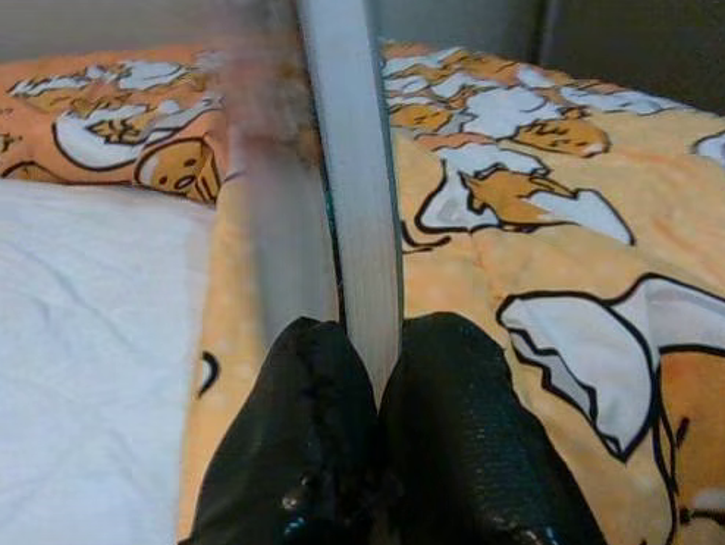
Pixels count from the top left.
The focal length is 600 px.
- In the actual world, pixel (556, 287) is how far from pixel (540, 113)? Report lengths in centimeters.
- 45.8 cm
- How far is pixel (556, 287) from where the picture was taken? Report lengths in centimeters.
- 43.4 cm
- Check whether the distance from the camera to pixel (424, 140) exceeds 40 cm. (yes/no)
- Yes
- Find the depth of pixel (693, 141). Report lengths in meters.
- 0.720 m
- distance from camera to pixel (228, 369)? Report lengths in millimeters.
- 364 mm
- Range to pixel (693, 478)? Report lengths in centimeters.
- 39.1 cm
